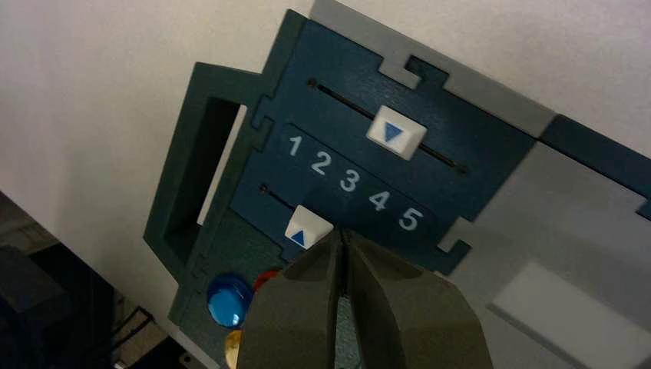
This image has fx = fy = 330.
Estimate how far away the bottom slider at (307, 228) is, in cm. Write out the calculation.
True size: about 1.6 cm
Edge pixels: (298, 245), (316, 215)
Size in pixels = sqrt((316 - 298)^2 + (245 - 215)^2) = 35 px
Distance = focal length * true size / size in pixels = 330 * 1.6 / 35 = 15.1 cm
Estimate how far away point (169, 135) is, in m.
0.297
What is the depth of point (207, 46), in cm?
26.1
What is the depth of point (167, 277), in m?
0.339
